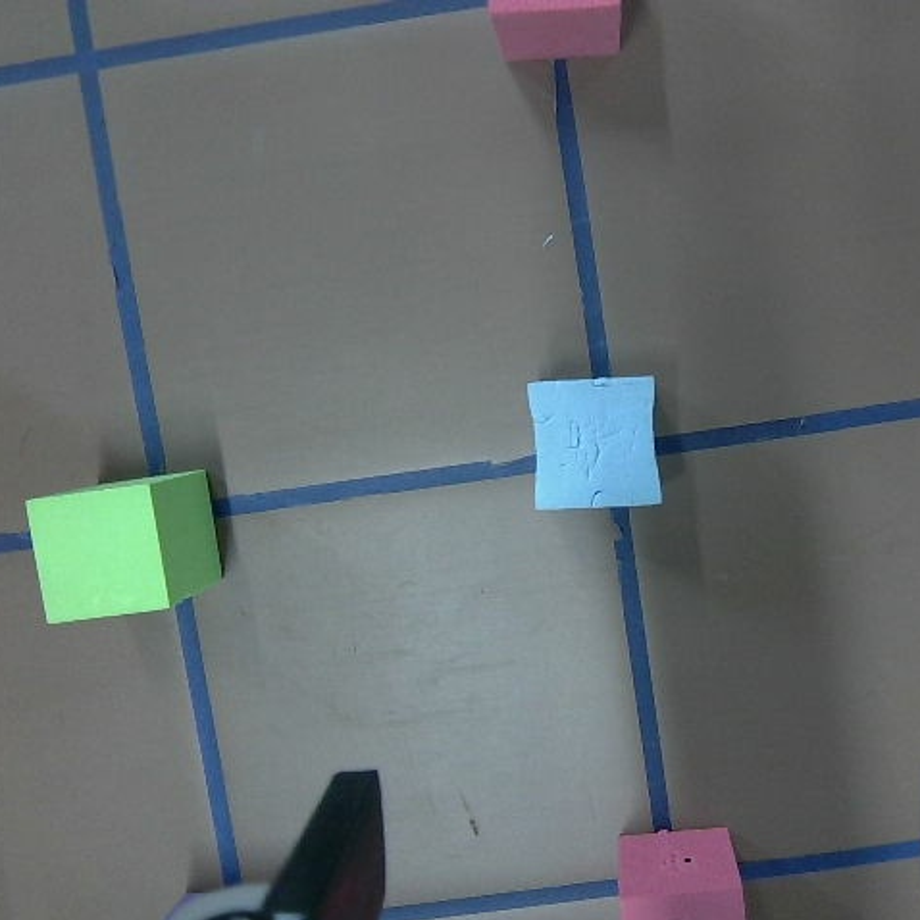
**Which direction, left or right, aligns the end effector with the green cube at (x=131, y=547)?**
In the photo, the green cube at (x=131, y=547) is found to the left of the gripper.

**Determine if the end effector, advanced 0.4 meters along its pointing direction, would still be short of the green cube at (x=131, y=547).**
no

